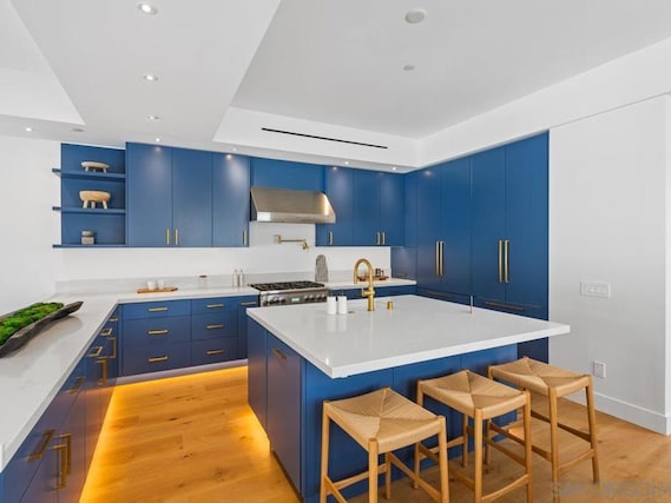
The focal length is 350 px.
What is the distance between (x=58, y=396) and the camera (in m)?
1.31

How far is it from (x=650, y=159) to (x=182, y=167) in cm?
417

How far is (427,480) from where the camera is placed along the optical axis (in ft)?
6.59

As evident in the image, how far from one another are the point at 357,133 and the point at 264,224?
5.35ft

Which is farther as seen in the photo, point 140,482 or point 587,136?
point 587,136

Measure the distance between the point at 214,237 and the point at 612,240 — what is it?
3.77 m

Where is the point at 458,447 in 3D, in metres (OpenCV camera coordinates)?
(0.76, 1.22, 2.22)

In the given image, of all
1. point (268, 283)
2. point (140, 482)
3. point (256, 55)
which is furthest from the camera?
point (268, 283)

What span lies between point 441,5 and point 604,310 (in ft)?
8.63

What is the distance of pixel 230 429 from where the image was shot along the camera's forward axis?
260cm

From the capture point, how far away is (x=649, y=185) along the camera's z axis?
2.69 meters

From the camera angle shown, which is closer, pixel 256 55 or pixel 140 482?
pixel 140 482

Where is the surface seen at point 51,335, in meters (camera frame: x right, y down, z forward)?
(-1.57, 0.46, 1.88)

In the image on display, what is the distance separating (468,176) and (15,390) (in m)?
4.21

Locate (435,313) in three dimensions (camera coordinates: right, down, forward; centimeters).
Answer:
(68, 43, 244)

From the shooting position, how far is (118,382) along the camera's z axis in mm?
3387

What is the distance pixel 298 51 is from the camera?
8.38 ft

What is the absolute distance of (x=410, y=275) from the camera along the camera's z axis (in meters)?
5.13

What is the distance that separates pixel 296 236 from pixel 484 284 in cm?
237

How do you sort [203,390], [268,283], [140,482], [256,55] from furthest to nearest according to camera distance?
[268,283], [203,390], [256,55], [140,482]

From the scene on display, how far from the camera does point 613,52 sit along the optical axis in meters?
2.70

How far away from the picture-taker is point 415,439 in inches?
56.7

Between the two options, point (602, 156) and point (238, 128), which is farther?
point (238, 128)
